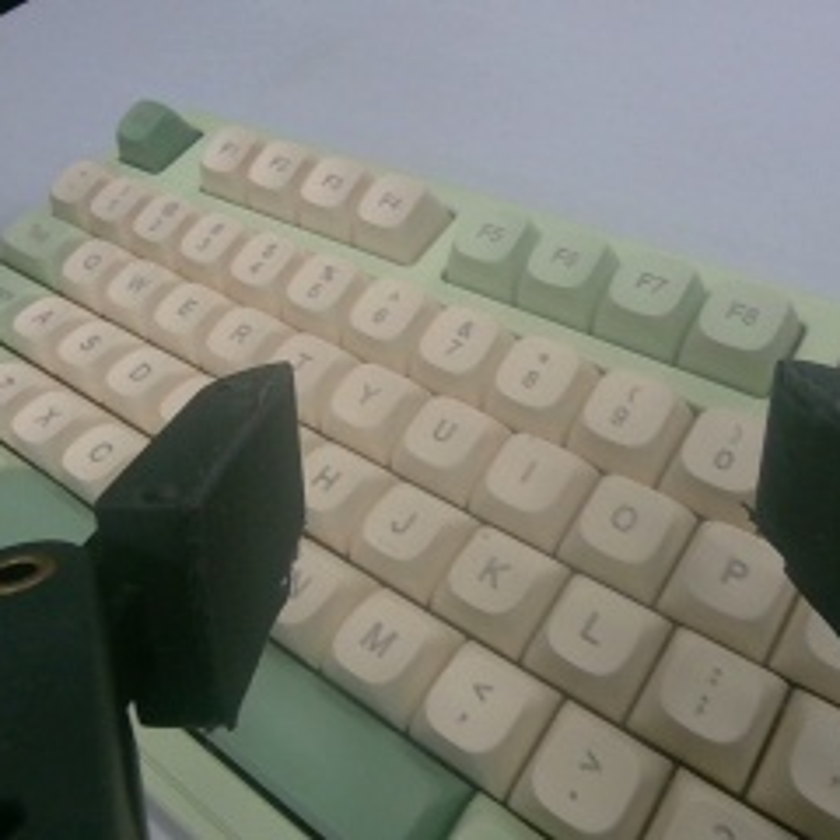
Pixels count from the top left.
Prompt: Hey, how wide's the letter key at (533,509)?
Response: Roughly 1.7 cm

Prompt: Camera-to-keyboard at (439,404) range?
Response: Roughly 14.7 cm

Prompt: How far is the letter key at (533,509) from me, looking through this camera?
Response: Roughly 13.1 cm

